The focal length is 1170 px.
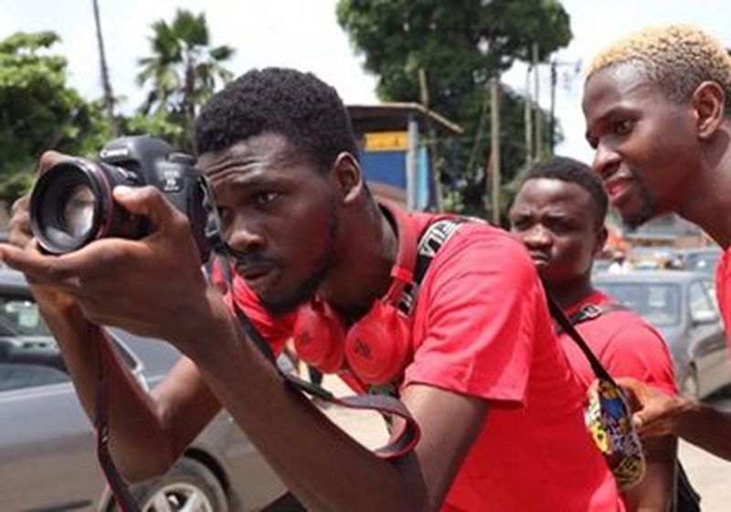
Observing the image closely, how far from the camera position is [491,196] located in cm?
3634

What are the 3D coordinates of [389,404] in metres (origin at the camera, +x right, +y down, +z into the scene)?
(0.03, 0.19, 1.47)

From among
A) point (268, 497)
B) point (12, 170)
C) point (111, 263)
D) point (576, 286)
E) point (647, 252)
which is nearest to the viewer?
point (111, 263)

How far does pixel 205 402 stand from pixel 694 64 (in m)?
1.09

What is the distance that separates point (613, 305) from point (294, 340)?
1386 millimetres

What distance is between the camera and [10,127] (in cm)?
2155

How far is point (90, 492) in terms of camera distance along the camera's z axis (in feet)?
15.6

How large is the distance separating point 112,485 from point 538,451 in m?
0.71

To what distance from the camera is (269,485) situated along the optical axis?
18.5 ft

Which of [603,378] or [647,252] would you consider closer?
[603,378]

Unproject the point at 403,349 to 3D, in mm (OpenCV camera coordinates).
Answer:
(61, 152, 1900)

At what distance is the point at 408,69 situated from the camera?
35.0 meters

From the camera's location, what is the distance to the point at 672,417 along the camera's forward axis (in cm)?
258

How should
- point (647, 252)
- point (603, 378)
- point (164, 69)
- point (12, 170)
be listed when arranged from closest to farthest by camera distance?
point (603, 378) → point (12, 170) → point (164, 69) → point (647, 252)

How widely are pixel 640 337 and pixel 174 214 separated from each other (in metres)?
1.96

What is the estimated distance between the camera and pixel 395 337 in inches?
74.7

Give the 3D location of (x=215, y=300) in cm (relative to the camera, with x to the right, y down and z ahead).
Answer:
(-17, 5, 134)

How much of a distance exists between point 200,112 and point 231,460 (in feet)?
12.2

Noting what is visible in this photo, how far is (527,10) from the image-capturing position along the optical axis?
36219 mm

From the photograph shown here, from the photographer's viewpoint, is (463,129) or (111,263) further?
(463,129)

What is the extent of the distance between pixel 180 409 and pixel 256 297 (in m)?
0.23

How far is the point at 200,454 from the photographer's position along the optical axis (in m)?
5.35
